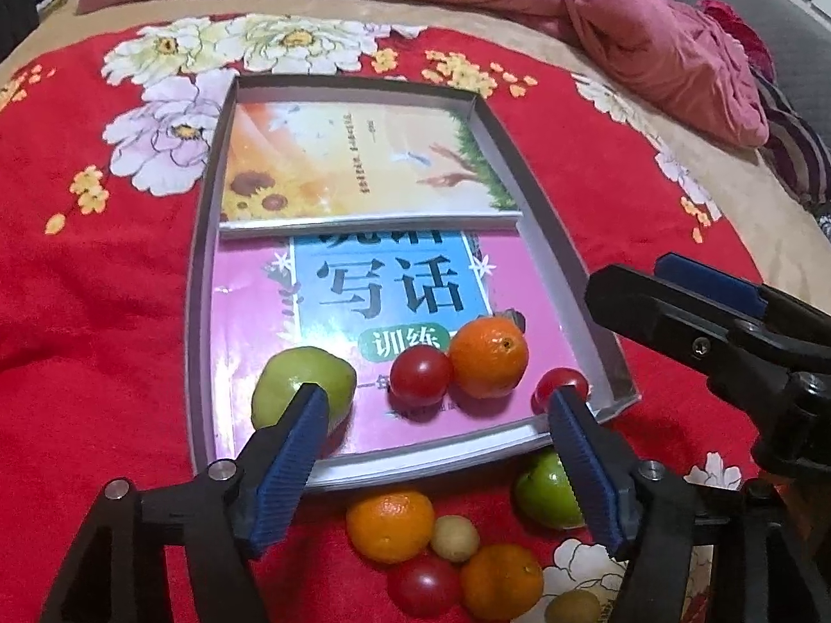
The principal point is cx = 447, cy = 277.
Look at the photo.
How many cm is the green apple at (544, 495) from the camera along each axis? The axes are x right, y down, z forward; give signed x, y, z. (5.0, 10.1, 17.0)
